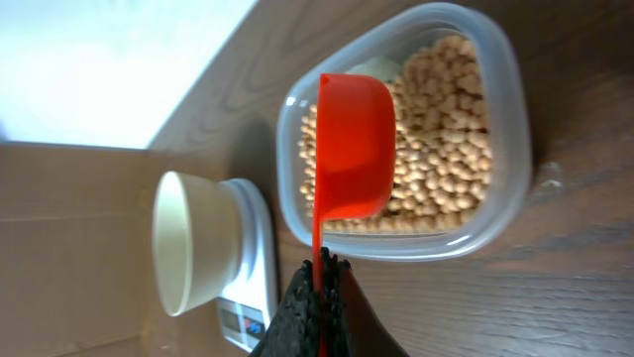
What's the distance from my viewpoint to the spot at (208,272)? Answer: Somewhere near 33.3 centimetres.
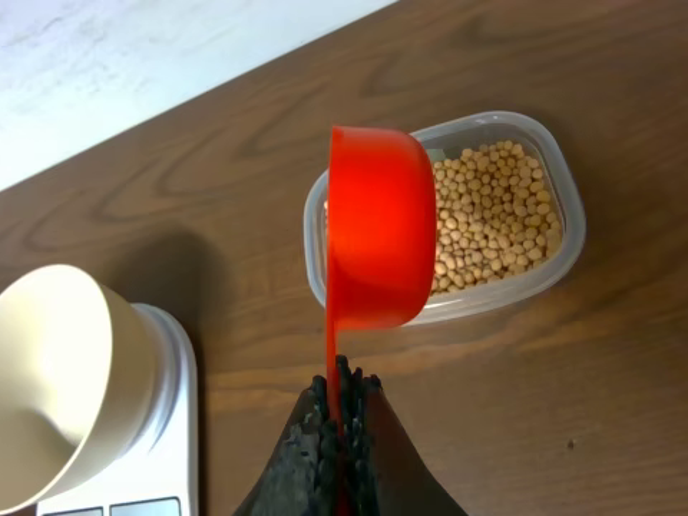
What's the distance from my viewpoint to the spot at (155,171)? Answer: Somewhere near 49.4 centimetres.
